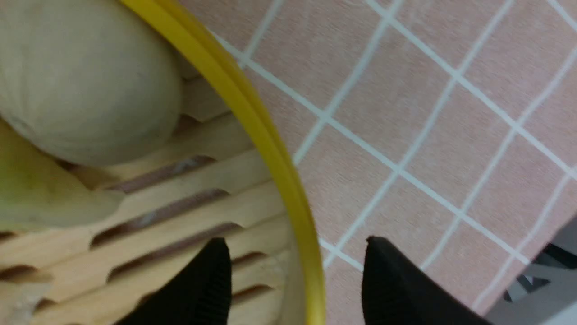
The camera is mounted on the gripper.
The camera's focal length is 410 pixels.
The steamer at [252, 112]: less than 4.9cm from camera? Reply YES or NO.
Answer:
NO
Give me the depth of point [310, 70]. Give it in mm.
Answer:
About 161mm
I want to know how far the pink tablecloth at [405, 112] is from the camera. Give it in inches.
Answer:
About 6.9in
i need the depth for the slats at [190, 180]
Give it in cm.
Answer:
About 14.4cm
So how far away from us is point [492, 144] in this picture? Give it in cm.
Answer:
About 19.0cm
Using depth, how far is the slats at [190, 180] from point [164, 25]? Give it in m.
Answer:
About 0.061m
